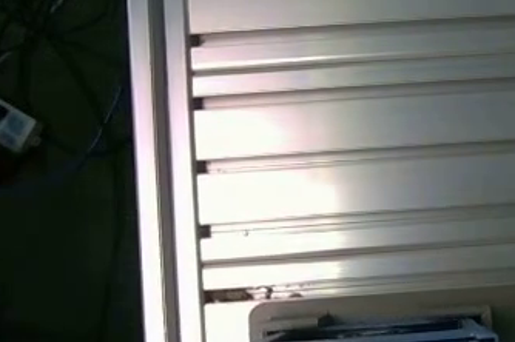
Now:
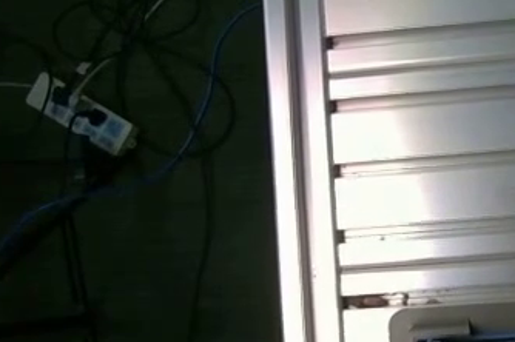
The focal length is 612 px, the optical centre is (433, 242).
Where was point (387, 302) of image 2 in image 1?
[251, 296]
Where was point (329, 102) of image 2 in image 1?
[192, 99]
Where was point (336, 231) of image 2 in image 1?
[199, 226]
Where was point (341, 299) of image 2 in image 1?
[203, 293]
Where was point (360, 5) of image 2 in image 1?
[227, 4]
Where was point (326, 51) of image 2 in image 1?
[190, 48]
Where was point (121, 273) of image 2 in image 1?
[23, 275]
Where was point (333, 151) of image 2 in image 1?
[196, 147]
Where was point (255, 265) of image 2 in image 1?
hidden
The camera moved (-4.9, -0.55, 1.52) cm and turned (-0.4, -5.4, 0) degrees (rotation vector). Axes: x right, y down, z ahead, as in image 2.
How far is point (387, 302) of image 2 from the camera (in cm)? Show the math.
Same point in image 1: (251, 296)
Lens distortion: small
With the camera's turn undone = (251, 296) rotated by (0.4, 5.4, 0) degrees = (312, 291)
Shift in x = 312 - 387 = -75 px
Pixels from centre = 312 - 433 = -121 px
Depth = (focal length · move right - pixels from centre · move ahead) / shift = (612 · (-4.9) - (-121) · 1.52) / (-75) = (-2998.8 - (-183.92)) / (-75) = -2814.88 / (-75) = 37.5 cm
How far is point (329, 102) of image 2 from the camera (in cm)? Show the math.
Same point in image 1: (192, 99)
Lens distortion: small
With the camera's turn undone = (192, 99) rotated by (0.4, 5.4, 0) degrees = (256, 99)
Shift in x = 256 - 329 = -73 px
Pixels from centre = 256 - 433 = -177 px
Depth = (focal length · move right - pixels from centre · move ahead) / shift = (612 · (-4.9) - (-177) · 1.52) / (-73) = (-2998.8 - (-269.04)) / (-73) = -2729.76 / (-73) = 37.4 cm
